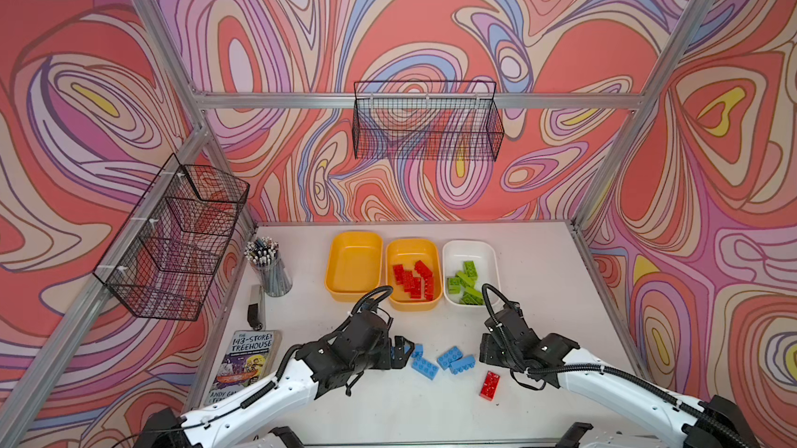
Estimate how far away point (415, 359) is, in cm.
90.0
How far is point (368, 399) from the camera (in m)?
0.856
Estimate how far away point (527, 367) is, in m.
0.590
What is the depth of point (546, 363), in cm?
57.8
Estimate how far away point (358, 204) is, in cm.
122.9
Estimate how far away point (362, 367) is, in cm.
65.7
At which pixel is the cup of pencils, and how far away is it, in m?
(263, 254), 0.915 m
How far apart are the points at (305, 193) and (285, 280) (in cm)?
33.5
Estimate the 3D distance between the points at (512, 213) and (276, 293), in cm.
86.8
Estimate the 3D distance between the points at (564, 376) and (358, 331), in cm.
35.1
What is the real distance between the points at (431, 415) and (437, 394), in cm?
5.5
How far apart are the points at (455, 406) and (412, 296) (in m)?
0.324
